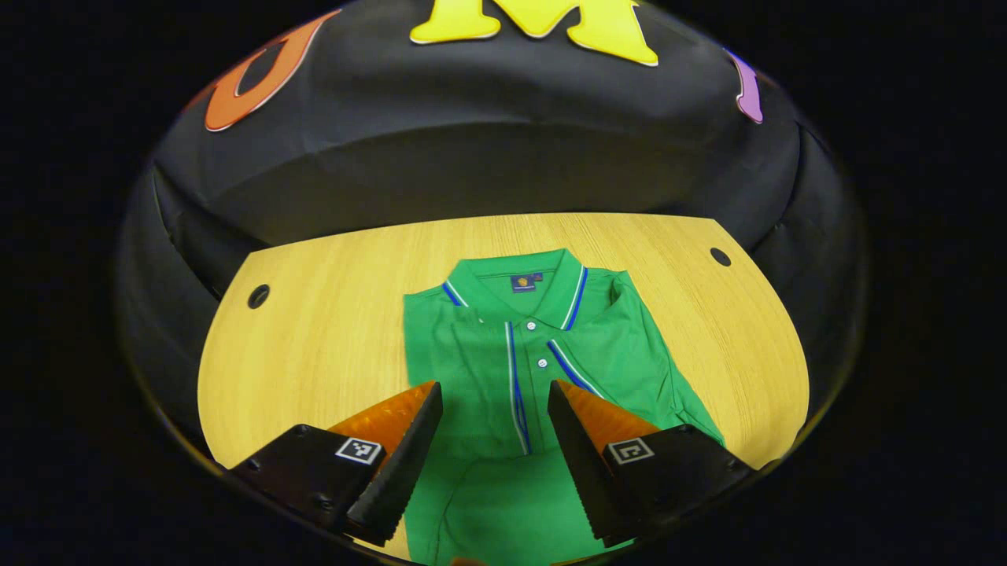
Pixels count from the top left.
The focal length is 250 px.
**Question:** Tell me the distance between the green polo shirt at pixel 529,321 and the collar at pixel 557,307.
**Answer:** Approx. 36 millimetres.

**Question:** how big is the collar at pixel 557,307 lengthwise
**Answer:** Approx. 155 millimetres.

